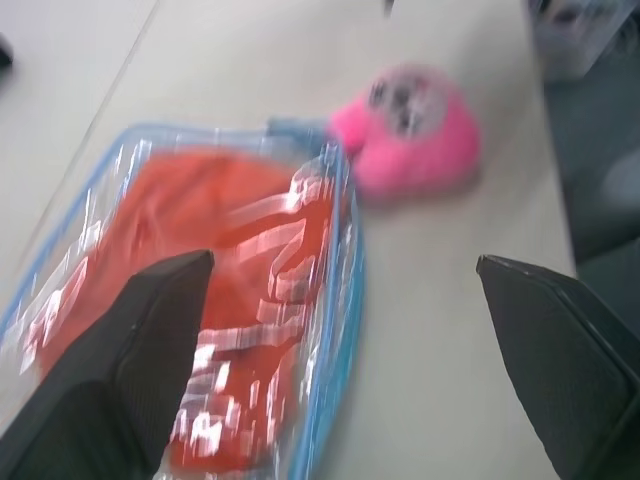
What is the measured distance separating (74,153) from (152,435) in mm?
416

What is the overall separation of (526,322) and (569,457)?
0.025 meters

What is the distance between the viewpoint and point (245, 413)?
19.8cm

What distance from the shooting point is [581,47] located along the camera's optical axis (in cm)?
94.3

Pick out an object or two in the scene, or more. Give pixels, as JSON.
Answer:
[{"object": "cloth", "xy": [236, 288]}]

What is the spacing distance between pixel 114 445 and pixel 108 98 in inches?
18.53

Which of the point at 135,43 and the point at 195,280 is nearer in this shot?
the point at 195,280

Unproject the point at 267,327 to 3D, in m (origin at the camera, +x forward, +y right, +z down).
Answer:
(0.220, -0.029, 0.048)

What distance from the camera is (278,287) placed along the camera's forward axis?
230 millimetres

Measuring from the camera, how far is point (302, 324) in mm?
222

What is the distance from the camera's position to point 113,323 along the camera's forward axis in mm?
64

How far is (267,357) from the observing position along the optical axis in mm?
213

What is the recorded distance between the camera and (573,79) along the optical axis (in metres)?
1.028

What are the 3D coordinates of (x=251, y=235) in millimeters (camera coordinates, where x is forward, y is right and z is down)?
(254, -44, -4)

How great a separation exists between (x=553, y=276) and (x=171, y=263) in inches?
3.09

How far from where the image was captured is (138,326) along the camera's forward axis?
6.3 cm

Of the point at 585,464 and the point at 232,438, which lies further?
the point at 232,438
